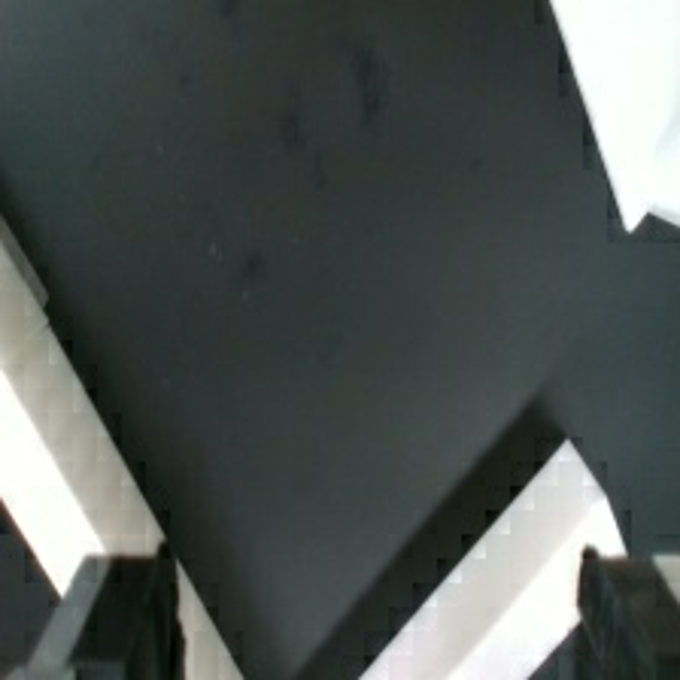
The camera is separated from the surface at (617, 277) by 20 cm.
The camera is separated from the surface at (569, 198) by 19 cm.
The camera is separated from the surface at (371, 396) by 20 cm.
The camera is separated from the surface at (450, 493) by 21 cm.
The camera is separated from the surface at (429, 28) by 18 cm.
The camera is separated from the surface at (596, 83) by 18 cm.
